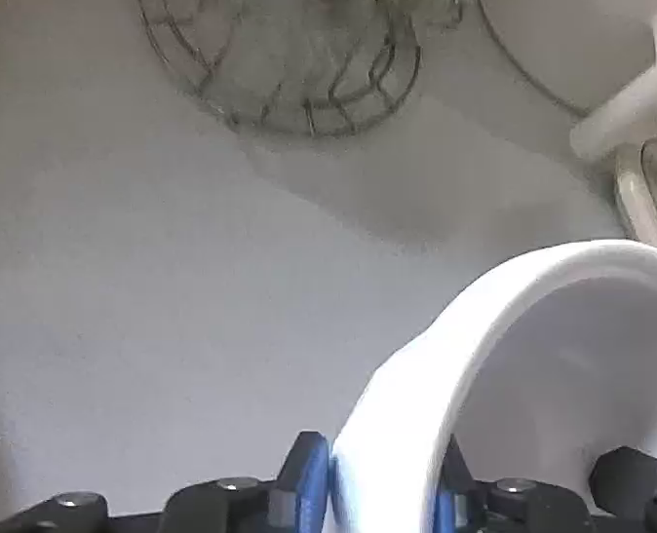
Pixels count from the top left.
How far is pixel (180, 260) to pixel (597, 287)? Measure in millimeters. ~213 millimeters
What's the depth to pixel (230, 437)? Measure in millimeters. ~305 millimeters
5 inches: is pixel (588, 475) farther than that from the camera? Yes
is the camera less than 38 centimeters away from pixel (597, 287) Yes
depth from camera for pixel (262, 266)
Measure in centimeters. ~34 centimeters
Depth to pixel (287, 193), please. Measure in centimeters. ~36 centimeters
